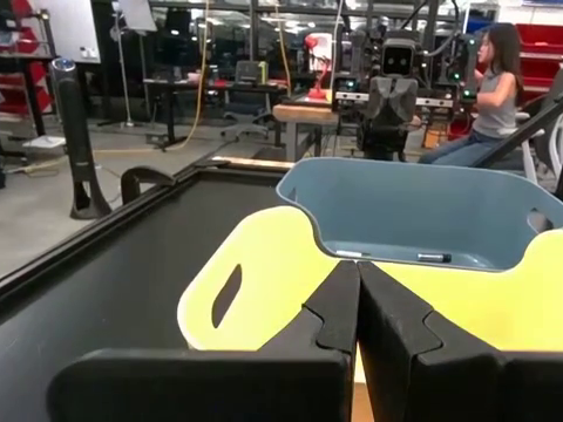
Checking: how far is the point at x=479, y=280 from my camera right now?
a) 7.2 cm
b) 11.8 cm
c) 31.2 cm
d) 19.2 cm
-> c) 31.2 cm
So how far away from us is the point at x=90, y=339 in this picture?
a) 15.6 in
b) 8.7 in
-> a) 15.6 in
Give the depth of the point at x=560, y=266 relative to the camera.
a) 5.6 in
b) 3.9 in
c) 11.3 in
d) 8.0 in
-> c) 11.3 in
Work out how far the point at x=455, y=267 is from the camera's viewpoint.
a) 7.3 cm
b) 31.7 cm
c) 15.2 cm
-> b) 31.7 cm
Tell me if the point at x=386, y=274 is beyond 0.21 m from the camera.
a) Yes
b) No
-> b) No
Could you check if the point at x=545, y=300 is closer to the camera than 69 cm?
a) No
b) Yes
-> b) Yes
